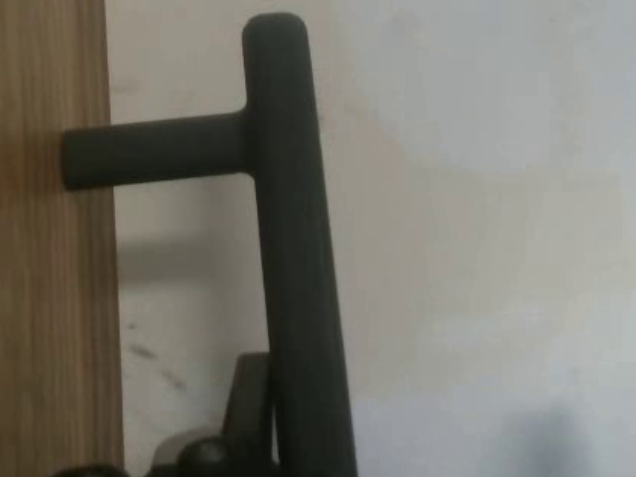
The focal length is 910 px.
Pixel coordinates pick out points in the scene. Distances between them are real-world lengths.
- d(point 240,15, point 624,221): 13.1 cm.
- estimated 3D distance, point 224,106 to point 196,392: 8.6 cm.
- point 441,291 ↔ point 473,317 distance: 1.1 cm.
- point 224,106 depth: 27.6 cm.
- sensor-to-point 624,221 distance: 26.5 cm.
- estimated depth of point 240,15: 28.4 cm.
